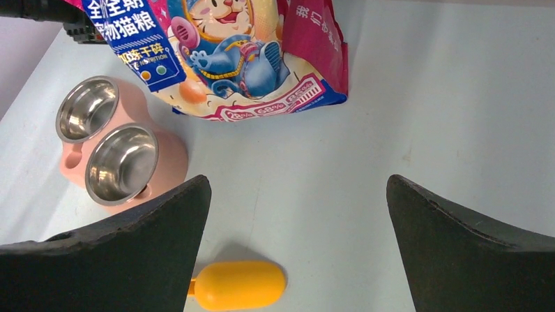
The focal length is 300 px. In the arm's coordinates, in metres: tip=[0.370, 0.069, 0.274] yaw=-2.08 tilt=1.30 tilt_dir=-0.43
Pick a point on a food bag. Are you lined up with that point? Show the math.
Food bag: at (231, 45)
Going straight down, the gripper lands at: (354, 238)
Error right in the image ≈ -0.107 m
Error up in the image ≈ 0.197 m
Image right, in the arm's axes = (cos(yaw), sin(yaw)) = (cos(-2.08), sin(-2.08)) = (-0.487, -0.873)
Image up, in the arm's axes = (-sin(yaw), cos(yaw)) = (0.873, -0.487)
Move = error right × image right + error up × image up = -0.107 × (-0.487, -0.873) + 0.197 × (0.873, -0.487) = (0.224, -0.003) m
Goal = tip + move = (0.370, 0.069) + (0.224, -0.003) = (0.594, 0.066) m
Length of the move = √(0.224² + (-0.003)²) = 0.224 m
Lined up (within 0.02 m)? 0.224 ≥ 0.02, so no
